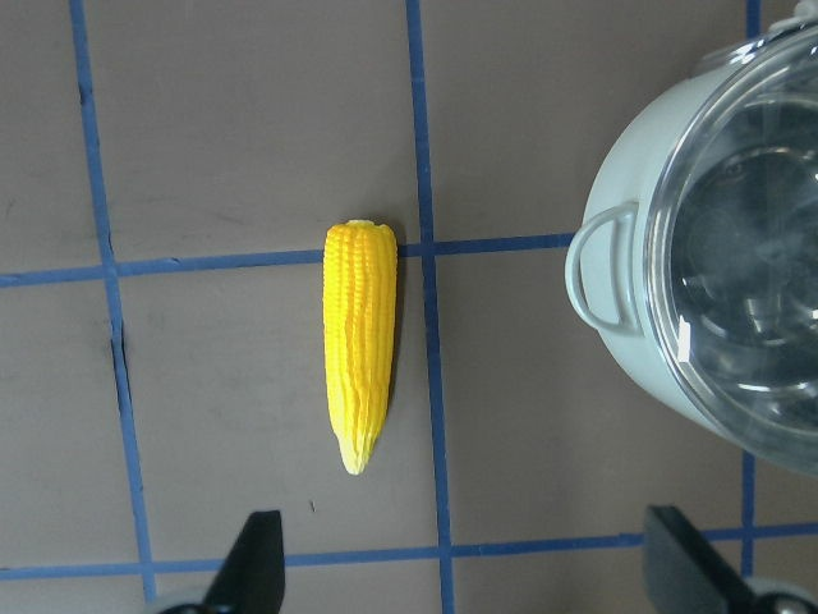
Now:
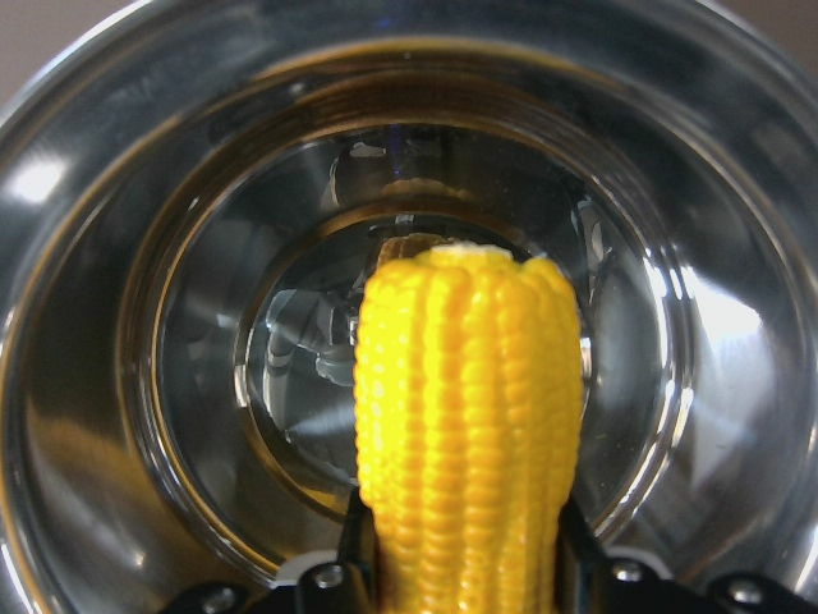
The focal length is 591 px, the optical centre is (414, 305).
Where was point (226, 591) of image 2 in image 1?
on the gripper
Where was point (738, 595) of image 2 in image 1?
on the gripper
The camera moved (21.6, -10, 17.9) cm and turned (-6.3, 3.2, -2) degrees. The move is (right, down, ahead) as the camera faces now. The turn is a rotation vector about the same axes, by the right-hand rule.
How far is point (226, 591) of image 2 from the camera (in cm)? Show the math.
In image 1: it moves with the camera, so can't triangulate
Depth by eye ≈ 10.7 cm
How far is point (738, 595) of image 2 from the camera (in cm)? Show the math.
In image 1: it moves with the camera, so can't triangulate
Depth by eye ≈ 10.3 cm
